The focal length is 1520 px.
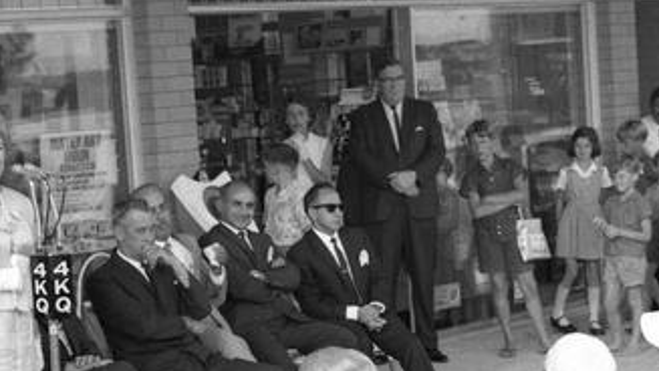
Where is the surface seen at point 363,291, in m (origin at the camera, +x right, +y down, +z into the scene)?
(0.17, 0.53, 7.73)

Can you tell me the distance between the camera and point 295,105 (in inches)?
382

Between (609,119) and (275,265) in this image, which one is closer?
(275,265)

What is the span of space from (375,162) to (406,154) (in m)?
0.18

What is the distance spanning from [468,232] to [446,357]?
0.96 meters

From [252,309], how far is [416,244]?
191 cm

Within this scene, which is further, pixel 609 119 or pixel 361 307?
pixel 609 119

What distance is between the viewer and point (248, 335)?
724 centimetres

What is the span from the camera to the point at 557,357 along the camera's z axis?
435 centimetres

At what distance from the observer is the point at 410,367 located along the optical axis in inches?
291

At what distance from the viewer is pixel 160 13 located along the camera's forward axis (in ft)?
27.0

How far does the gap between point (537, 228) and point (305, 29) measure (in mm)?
1909

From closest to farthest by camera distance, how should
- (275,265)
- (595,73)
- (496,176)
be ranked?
1. (275,265)
2. (496,176)
3. (595,73)

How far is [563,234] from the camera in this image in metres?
9.62

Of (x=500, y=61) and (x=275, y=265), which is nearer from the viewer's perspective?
(x=275, y=265)

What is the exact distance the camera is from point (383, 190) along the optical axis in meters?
9.02

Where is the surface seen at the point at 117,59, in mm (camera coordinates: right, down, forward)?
(-1164, -692, 8311)

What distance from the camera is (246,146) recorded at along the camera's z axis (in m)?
9.98

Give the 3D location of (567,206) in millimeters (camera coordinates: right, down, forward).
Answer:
(1490, 131, 9655)

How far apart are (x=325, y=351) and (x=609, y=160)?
7435mm

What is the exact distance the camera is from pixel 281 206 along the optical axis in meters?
8.95

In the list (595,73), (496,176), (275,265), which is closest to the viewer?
(275,265)

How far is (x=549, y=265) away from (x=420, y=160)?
2.45 m
